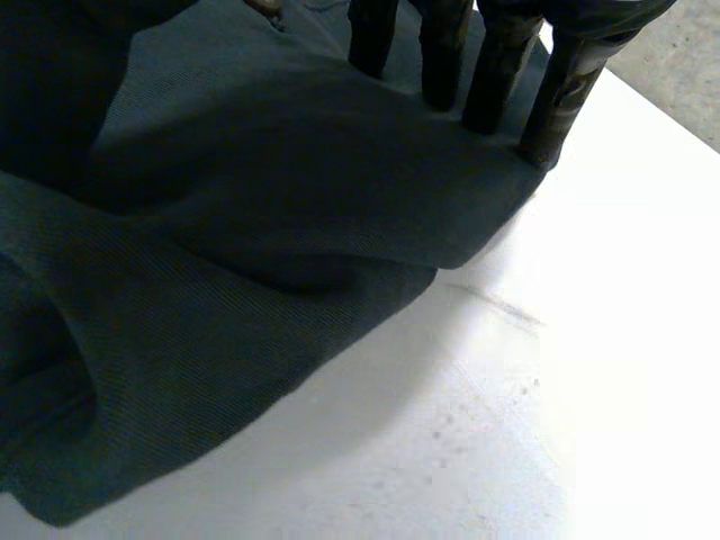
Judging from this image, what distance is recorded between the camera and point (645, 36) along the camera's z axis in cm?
51.5

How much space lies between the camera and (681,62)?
19.63 inches

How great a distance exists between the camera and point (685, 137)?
1.524 feet

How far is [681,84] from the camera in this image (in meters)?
0.504

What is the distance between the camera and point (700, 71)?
49.0 cm

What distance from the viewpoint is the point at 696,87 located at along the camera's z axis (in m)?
0.495

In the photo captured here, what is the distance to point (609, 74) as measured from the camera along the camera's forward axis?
52.2cm

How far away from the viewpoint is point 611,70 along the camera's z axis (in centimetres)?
54.6
